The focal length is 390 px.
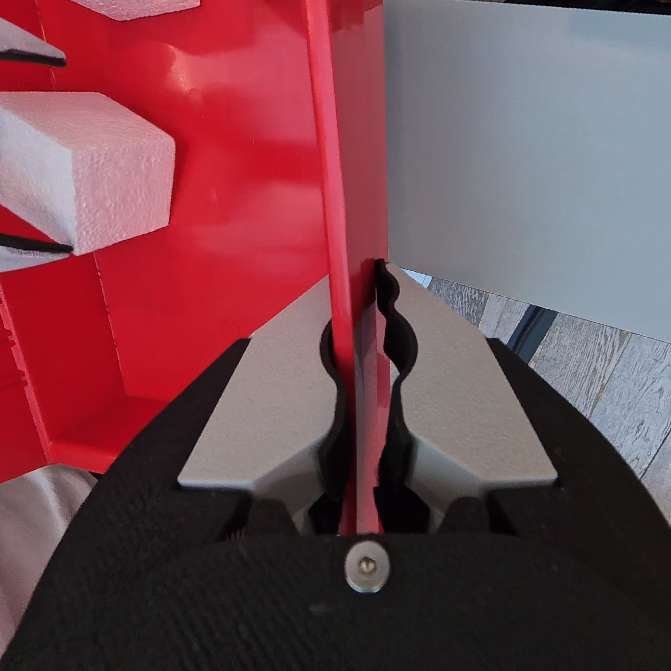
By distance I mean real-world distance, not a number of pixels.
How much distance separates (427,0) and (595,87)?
105mm

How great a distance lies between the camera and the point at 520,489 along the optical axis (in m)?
0.06

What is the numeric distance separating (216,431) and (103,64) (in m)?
0.22

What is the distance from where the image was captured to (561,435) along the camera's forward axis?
7.0cm

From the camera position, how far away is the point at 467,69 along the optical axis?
20.1 centimetres

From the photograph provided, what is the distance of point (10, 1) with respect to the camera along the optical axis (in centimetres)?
18.9

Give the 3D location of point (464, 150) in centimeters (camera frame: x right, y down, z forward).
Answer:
(8.0, -11.4, 21.9)

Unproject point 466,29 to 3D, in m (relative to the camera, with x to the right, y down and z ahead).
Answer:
(0.074, -0.173, 0.194)

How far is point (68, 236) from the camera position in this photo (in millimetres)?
177

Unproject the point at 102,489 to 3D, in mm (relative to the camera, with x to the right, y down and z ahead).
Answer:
(-37, 24, 71)

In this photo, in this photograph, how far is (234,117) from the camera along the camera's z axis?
0.18 metres

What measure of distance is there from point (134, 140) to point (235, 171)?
1.70 inches

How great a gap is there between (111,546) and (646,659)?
0.227 feet

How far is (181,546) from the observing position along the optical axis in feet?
0.20

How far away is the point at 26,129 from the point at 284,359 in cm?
15.4

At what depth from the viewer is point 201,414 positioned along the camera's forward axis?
0.08 metres

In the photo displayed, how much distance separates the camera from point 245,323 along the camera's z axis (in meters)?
0.22

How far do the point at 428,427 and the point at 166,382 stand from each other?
0.753 feet
